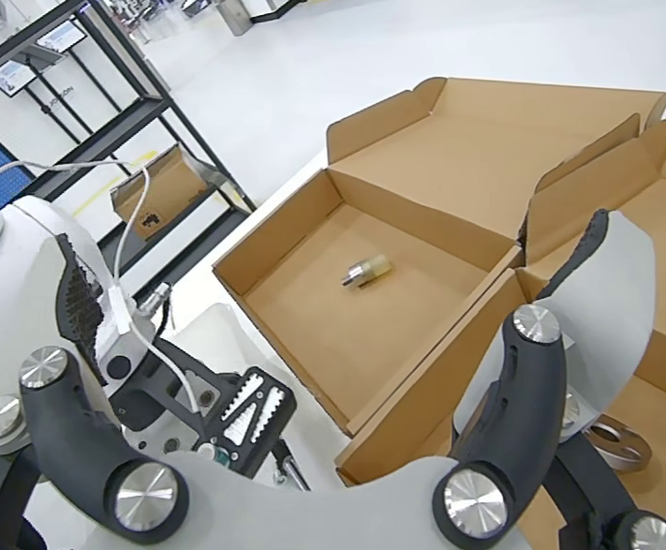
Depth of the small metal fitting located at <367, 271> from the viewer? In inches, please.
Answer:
20.8 in
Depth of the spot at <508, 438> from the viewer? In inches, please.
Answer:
2.9 in
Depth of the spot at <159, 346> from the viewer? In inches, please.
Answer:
12.5 in
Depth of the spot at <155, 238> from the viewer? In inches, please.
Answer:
54.1 in
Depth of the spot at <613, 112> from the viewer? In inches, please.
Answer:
18.1 in
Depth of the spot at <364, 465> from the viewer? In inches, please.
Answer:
14.4 in
